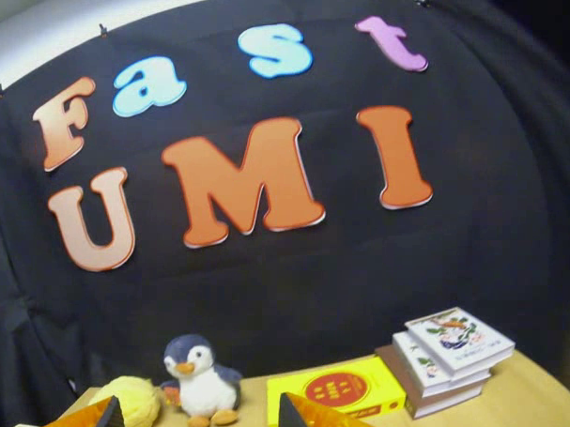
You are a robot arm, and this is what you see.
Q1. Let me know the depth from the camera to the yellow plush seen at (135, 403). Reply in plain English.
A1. 0.429 meters, roughly.

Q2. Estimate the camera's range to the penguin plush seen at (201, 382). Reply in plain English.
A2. About 0.481 meters.

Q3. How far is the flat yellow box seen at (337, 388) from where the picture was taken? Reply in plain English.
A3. About 0.509 meters from the camera.

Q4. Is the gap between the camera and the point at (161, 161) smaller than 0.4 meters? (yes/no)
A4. no

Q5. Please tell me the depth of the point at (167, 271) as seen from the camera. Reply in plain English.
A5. Maybe 0.761 meters.

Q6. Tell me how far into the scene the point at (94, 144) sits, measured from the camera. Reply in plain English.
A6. The point at (94, 144) sits about 0.765 meters away.

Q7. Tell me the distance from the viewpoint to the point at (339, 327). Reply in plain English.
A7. Estimated at 0.742 meters.

